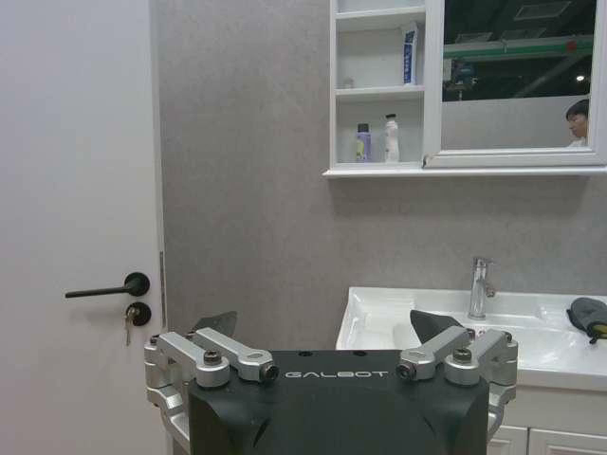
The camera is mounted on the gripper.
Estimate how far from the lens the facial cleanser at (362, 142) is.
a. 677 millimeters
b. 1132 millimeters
b. 1132 millimeters
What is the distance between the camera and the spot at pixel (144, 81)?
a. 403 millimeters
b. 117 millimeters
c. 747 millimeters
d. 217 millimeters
c. 747 millimeters
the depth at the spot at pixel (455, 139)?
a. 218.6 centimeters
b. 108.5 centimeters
b. 108.5 centimeters
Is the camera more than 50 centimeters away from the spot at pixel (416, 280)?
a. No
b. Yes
b. Yes
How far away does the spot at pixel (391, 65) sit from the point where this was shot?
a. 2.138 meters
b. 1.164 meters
b. 1.164 meters
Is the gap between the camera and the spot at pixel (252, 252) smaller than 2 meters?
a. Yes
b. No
a. Yes
